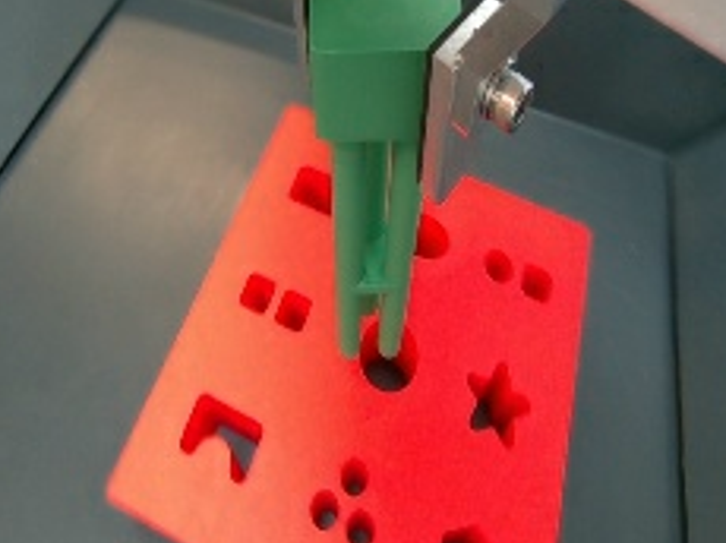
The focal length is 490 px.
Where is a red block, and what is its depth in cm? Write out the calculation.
Location: (351, 500)
Opposite edges: (190, 315), (563, 470)
Apparent span = sqrt((563 - 190)^2 + (470 - 315)^2) = 404 px
Physical span: about 22.9 cm
Distance from the camera = focal length * physical span / apparent span = 490 * 22.9 / 404 = 27.8 cm
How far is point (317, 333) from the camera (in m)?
0.303
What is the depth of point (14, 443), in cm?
31.8
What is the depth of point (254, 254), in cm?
32.5
